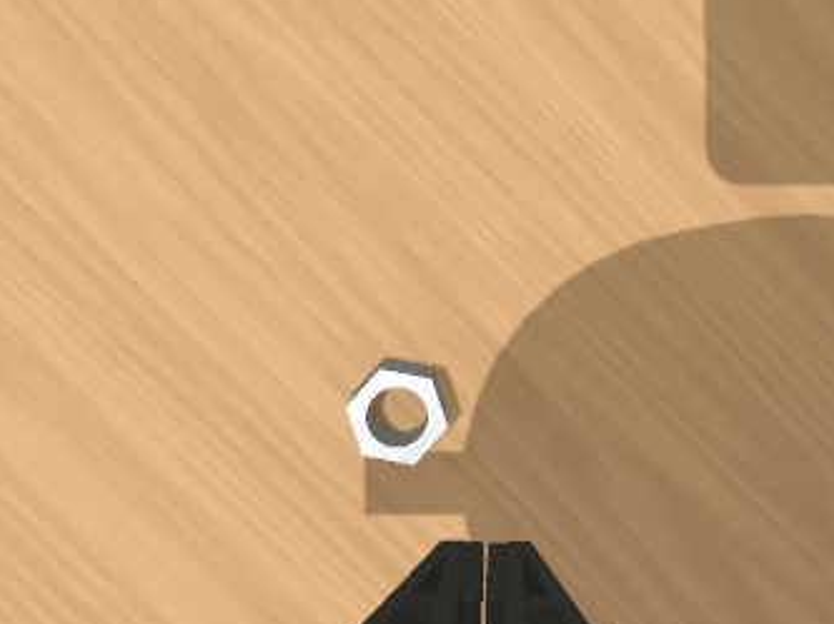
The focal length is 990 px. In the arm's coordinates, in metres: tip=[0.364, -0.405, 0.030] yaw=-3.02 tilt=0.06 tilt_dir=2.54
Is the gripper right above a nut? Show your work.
Nut: pixel (396, 439)
Where the gripper would land: (483, 475)
Error right in the picture ≈ -0.012 m
Error up in the picture ≈ 0.007 m
Picture right, in the arm's axes = (cos(yaw), sin(yaw)) = (cos(-3.02), sin(-3.02)) = (-0.993, -0.121)
Picture up, in the arm's axes = (-sin(yaw), cos(yaw)) = (0.121, -0.993)
Move = error right × picture right + error up × picture up = -0.012 × (-0.993, -0.121) + 0.007 × (0.121, -0.993) = (0.013, -0.005) m
Target = tip + move = (0.364, -0.405) + (0.013, -0.005) = (0.377, -0.410) m
Length of the move = √(0.013² + (-0.005)²) = 0.014 m
Lined up (within 0.02 m)? 0.014 < 0.02, so yes
